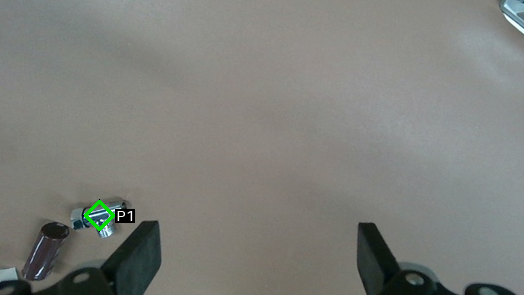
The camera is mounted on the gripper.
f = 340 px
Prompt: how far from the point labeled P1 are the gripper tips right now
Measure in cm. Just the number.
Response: 30.5

